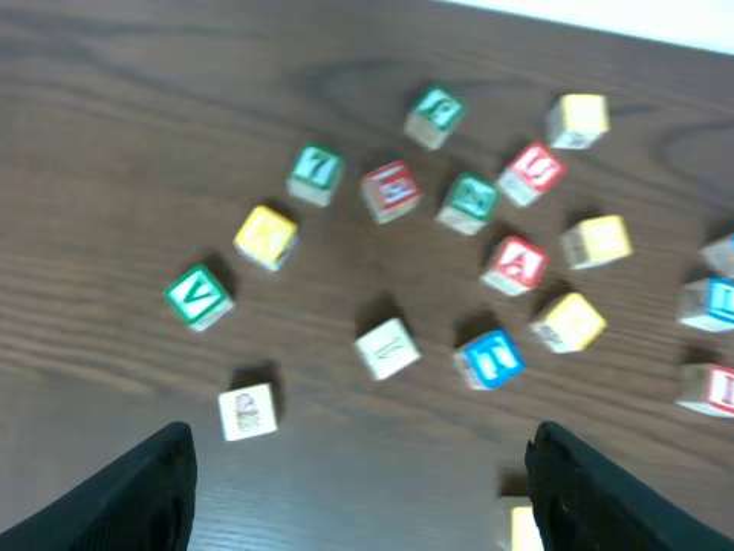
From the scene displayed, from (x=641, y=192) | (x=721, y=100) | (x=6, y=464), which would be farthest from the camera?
(x=721, y=100)

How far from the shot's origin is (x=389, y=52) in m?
0.41

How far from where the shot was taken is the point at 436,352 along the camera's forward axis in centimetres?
35.6

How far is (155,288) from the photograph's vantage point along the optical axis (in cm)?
34.6

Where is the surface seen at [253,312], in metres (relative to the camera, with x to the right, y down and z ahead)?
(-0.080, 0.026, 0.349)

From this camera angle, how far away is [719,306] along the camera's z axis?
353 mm

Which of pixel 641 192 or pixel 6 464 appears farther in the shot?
pixel 641 192

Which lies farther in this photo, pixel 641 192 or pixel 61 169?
pixel 641 192

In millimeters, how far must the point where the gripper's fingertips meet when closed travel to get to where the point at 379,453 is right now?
258

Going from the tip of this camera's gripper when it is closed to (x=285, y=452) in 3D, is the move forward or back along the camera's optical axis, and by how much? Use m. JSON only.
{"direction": "forward", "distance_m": 0.236}

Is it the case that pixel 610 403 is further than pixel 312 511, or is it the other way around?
pixel 610 403

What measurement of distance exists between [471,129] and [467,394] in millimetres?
206

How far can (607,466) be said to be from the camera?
0.248ft

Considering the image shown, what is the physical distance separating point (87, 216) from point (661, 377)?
0.43m

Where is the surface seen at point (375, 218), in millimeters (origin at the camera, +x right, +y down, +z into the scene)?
(6, -43, 373)

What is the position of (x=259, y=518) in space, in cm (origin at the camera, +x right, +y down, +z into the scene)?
(-7.0, 15.8, 32.1)

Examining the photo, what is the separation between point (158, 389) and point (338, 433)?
0.412 feet

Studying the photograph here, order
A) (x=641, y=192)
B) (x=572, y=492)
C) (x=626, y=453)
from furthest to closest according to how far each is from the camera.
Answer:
(x=641, y=192) > (x=626, y=453) > (x=572, y=492)

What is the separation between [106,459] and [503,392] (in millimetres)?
273

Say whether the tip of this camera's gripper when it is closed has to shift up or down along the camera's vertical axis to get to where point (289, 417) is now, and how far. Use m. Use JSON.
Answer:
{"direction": "down", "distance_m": 0.062}

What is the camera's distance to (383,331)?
325 mm

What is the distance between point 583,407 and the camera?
358mm

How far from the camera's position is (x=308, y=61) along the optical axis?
0.40 metres

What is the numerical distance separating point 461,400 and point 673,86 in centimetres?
32.6

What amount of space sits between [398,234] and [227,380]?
160 millimetres

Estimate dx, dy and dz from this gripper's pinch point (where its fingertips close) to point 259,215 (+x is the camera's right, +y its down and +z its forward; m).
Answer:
(-0.070, -0.074, 0.237)

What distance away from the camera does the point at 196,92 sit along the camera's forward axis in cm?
38.2
